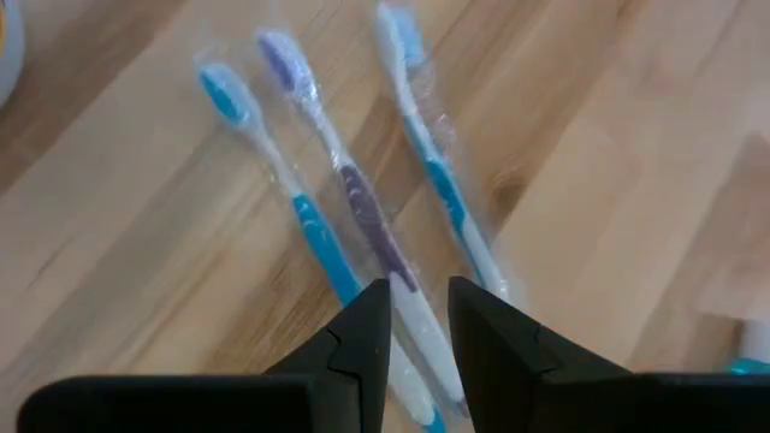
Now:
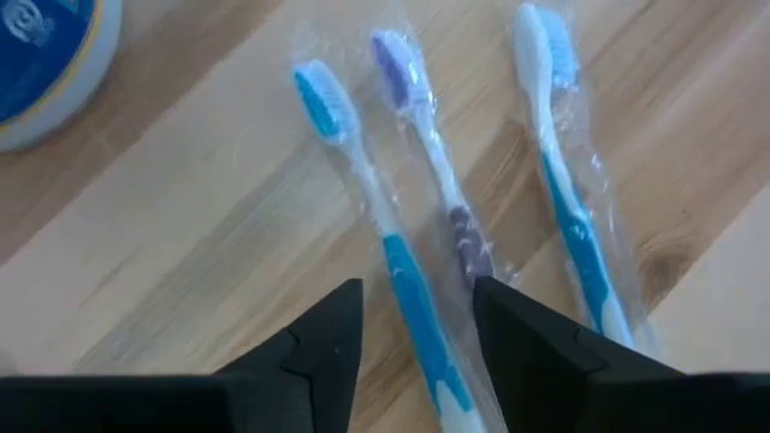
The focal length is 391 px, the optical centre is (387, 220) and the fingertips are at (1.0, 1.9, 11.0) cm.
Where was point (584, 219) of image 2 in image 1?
[443, 168]
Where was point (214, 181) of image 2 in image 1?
[136, 169]
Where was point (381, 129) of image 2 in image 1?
[277, 112]
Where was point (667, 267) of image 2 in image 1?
[507, 195]
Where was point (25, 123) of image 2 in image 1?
out of view
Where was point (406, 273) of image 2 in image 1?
[315, 224]
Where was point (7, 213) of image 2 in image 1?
out of view
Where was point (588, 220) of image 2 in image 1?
[447, 168]
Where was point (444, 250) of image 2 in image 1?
[341, 202]
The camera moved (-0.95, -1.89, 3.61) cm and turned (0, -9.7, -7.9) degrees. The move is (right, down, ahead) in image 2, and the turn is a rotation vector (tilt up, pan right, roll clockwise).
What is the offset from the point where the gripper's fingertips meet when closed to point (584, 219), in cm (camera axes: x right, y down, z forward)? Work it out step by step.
Match in image 1: (443, 168)
Lens distortion: small
Corrected for the turn = (443, 168) rotated by (0, 9.7, 7.9) degrees = (520, 179)
Shift in x = 520 - 584 = -64 px
Pixels from centre = 520 - 387 = 133 px
Depth = (focal length · move right - pixels from centre · move ahead) / shift = (391 · (-0.95) - 133 · 3.61) / (-64) = (-371.45 - 480.13) / (-64) = -851.58 / (-64) = 13.3 cm
Right of the camera = (x - centre x) · depth / focal length = (584 - 387) · 13.3 / 391 = 6.7 cm
Down from the camera = (y - centre y) · depth / focal length = (219 - 220) · 13.3 / 391 = 0.0 cm
From the fingertips = (right, down, depth) - fingertips = (6.7, 0.0, 13.3) - (1.0, 1.9, 11.0) = (5.7, -1.9, 2.3) cm
Would closing now pinch that exact spot? no
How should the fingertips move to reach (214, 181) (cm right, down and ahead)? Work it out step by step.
Match in image 1: (136, 169)
Lens distortion: small
Corrected for the turn = (136, 169) rotated by (0, 9.7, 7.9) degrees = (229, 146)
Shift in y = 146 - 181 = -35 px
Pixels from centre = 146 - 220 = -74 px
Depth = (focal length · move down - pixels from centre · move ahead) / shift = (391 · (-1.89) - (-74) · 3.61) / (-35) = (-738.99 - (-267.14)) / (-35) = -471.85 / (-35) = 13.5 cm
Right of the camera = (x - centre x) · depth / focal length = (214 - 387) · 13.5 / 391 = -6.0 cm
Down from the camera = (y - centre y) · depth / focal length = (181 - 220) · 13.5 / 391 = -1.3 cm
From the fingertips = (right, down, depth) - fingertips = (-6.0, -1.3, 13.5) - (1.0, 1.9, 11.0) = (-7.0, -3.2, 2.5) cm
Would closing now pinch that exact spot? no
